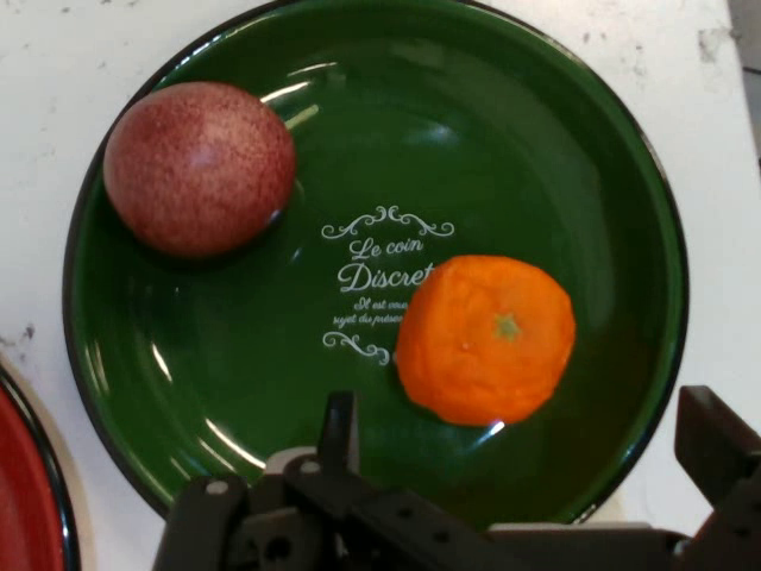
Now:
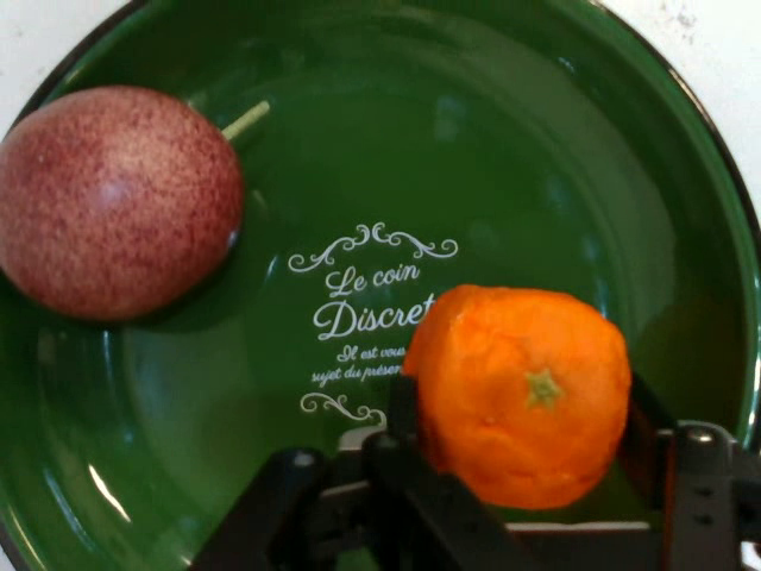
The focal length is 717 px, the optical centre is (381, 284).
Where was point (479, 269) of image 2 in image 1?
[469, 246]
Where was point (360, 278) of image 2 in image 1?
[377, 247]
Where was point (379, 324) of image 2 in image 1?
[389, 283]
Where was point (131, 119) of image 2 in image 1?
[224, 103]
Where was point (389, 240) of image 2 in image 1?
[401, 220]
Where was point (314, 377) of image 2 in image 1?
[335, 320]
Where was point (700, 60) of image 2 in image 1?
[648, 103]
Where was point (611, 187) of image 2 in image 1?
[574, 190]
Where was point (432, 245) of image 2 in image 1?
[434, 226]
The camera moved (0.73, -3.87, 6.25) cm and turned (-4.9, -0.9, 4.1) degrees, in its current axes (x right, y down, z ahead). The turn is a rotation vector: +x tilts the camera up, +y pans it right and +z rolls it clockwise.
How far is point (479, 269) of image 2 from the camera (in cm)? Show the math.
Match in image 1: (469, 246)
Lens distortion: small
Without the rotation = (469, 246) rotated by (4.9, 0.9, -4.1) degrees = (476, 177)
Parallax in y = 177 - 269 = -92 px
Pixels from centre = 177 - 284 = -107 px
Depth = (focal length · move down - pixels from centre · move ahead) / parallax = (717 · (-3.87) - (-107) · 6.25) / (-92) = (-2774.79 - (-668.75)) / (-92) = -2106.04 / (-92) = 22.9 cm
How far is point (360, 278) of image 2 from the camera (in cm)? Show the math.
Match in image 1: (377, 247)
Lens distortion: small
Without the rotation = (377, 247) rotated by (4.9, 0.9, -4.1) degrees = (383, 185)
Parallax in y = 185 - 278 = -93 px
Pixels from centre = 185 - 284 = -99 px
Depth = (focal length · move down - pixels from centre · move ahead) / parallax = (717 · (-3.87) - (-99) · 6.25) / (-93) = (-2774.79 - (-618.75)) / (-93) = -2156.04 / (-93) = 23.2 cm
